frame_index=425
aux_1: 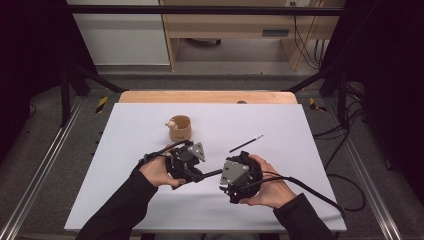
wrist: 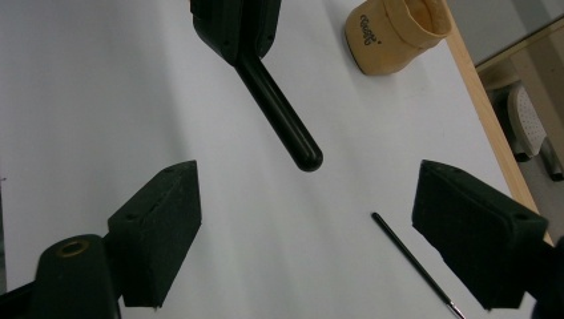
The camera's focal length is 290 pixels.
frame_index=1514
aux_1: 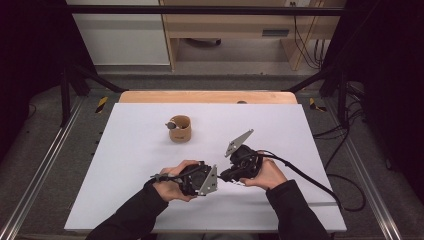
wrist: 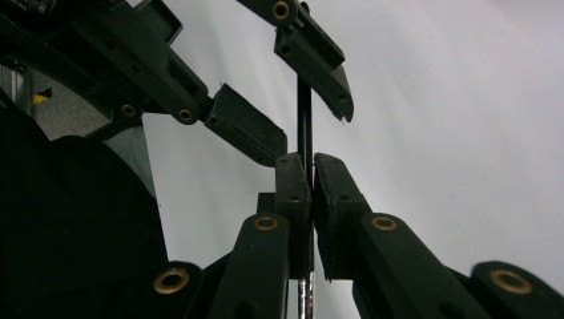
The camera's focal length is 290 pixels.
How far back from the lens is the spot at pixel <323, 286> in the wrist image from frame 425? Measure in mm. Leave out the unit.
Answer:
226
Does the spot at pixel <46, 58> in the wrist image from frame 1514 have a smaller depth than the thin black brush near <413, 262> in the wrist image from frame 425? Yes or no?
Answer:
yes
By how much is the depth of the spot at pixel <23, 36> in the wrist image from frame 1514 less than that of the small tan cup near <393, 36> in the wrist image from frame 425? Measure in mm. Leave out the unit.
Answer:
177
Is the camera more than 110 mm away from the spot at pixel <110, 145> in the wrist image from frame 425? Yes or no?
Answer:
yes
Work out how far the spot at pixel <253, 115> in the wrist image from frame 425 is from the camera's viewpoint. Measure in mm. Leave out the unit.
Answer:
246
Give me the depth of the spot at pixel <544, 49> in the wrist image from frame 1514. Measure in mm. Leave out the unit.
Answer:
198
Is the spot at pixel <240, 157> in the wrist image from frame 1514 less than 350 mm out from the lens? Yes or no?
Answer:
yes
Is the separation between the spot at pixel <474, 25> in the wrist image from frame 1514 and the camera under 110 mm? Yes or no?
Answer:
no
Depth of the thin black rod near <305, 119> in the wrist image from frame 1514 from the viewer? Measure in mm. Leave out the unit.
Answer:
92
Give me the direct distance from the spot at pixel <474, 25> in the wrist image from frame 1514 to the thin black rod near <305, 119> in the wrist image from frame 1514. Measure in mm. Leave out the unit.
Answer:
202
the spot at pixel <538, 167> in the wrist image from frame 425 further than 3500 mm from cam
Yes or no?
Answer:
no
